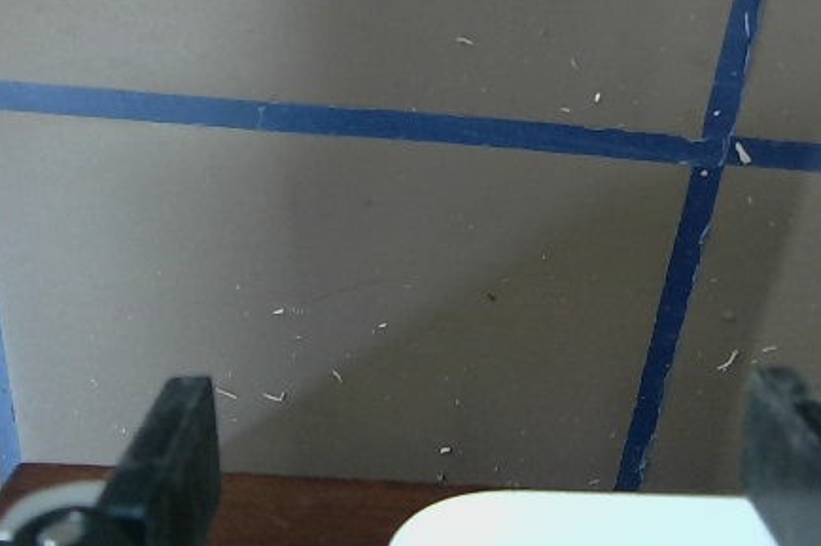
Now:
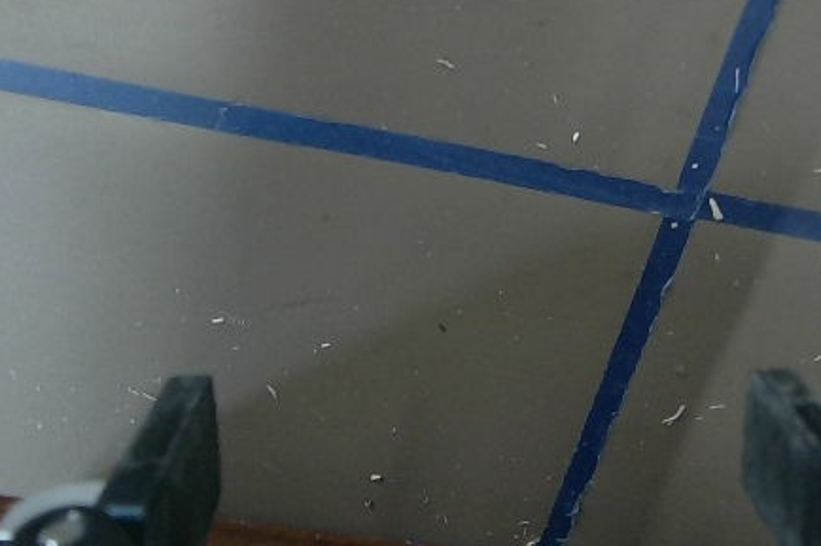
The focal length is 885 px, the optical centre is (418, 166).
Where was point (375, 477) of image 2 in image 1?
[445, 449]
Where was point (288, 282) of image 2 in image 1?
[340, 268]
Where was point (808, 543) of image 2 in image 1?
on the gripper
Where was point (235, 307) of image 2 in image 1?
[293, 297]
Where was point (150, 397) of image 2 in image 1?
[223, 392]
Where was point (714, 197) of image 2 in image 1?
[739, 141]
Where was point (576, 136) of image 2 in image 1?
[597, 97]
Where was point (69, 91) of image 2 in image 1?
[118, 108]
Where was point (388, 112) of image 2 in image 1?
[416, 94]
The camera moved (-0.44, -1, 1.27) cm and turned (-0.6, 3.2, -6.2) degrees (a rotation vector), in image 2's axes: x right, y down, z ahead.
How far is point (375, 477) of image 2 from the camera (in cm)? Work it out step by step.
Same point in image 1: (445, 449)
Lens distortion: small
Without the rotation = (445, 449) rotated by (0.6, -3.2, 6.2) degrees = (365, 438)
Shift in y = 438 - 477 = -39 px
Pixels from centre = 438 - 166 = 272 px
Depth = (focal length · move down - pixels from centre · move ahead) / shift = (885 · (-1) - 272 · 1.27) / (-39) = (-885 - 345.44) / (-39) = -1230.44 / (-39) = 31.5 cm
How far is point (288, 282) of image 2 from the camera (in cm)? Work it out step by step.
Same point in image 1: (340, 268)
Lens distortion: small
Without the rotation = (340, 268) rotated by (0.6, -3.2, 6.2) degrees = (280, 248)
Shift in y = 248 - 282 = -34 px
Pixels from centre = 248 - 166 = 82 px
Depth = (focal length · move down - pixels from centre · move ahead) / shift = (885 · (-1) - 82 · 1.27) / (-34) = (-885 - 104.14) / (-34) = -989.14 / (-34) = 29.1 cm
